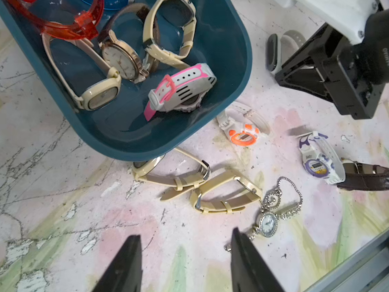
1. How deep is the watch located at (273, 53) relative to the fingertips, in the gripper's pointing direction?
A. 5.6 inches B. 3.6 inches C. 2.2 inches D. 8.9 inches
D. 8.9 inches
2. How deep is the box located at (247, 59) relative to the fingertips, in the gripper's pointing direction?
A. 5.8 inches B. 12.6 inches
A. 5.8 inches
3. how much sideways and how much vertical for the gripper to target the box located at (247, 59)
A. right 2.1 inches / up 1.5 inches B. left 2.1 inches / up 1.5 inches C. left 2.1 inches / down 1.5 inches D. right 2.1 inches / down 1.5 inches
A. right 2.1 inches / up 1.5 inches
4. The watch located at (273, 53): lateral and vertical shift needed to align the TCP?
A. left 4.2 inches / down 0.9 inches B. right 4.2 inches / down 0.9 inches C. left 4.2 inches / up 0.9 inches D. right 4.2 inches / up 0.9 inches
D. right 4.2 inches / up 0.9 inches
